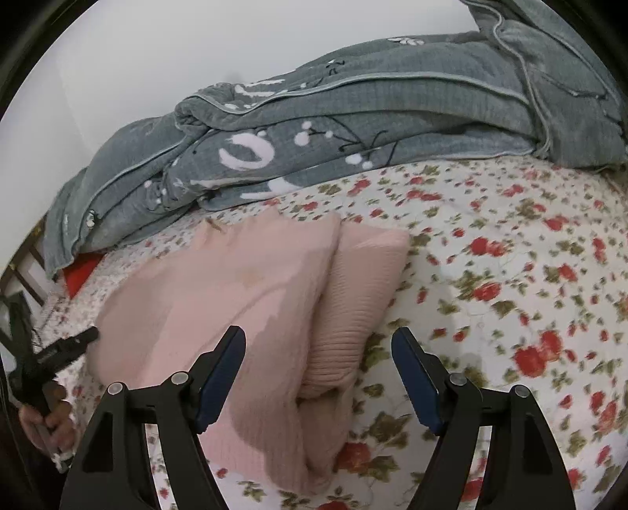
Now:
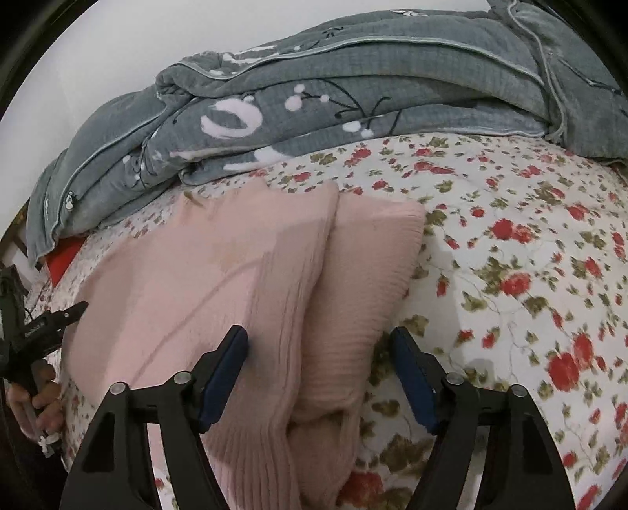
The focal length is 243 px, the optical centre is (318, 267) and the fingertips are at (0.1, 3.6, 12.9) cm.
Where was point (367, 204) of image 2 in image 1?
[365, 232]
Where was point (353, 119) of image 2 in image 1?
[355, 152]
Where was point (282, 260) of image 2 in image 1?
[292, 282]
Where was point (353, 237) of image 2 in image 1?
[351, 260]
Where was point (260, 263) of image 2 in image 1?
[273, 285]
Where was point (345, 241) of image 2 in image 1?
[344, 263]
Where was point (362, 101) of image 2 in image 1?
[362, 135]
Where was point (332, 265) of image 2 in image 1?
[333, 282]
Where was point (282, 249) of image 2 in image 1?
[292, 273]
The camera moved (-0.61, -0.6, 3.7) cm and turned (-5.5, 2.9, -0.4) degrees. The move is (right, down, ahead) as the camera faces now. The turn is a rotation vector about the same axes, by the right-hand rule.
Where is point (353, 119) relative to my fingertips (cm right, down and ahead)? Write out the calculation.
Match in image 1: (355, 152)
Lens distortion: too large to triangulate
Estimated depth ≈ 26.0 cm
Right of the camera ≈ 4.3 cm
Down from the camera ≈ -18.5 cm
Offset = (right, down, depth) - fingertips = (4.3, -18.5, 26.0) - (0.1, 3.6, 12.9) = (4.2, -22.1, 13.1) cm
Would closing now pinch that exact spot? no
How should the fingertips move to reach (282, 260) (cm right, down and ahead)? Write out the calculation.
Match in image 1: (292, 282)
Lens distortion: small
Corrected for the turn = (292, 282) rotated by (5.5, -2.9, 0.4) degrees = (279, 258)
Parallax in x = 279 - 282 = -3 px, too small to triangulate
Estimated depth ≈ 14.8 cm
Right of the camera = (x - centre x) · depth / focal length = (282 - 318) · 14.8 / 243 = -2.2 cm
Down from the camera = (y - centre y) · depth / focal length = (260 - 267) · 14.8 / 243 = -0.4 cm
Offset = (right, down, depth) - fingertips = (-2.2, -0.4, 14.8) - (0.1, 3.6, 12.9) = (-2.3, -4.0, 1.9) cm
Would closing now pinch that exact spot? no
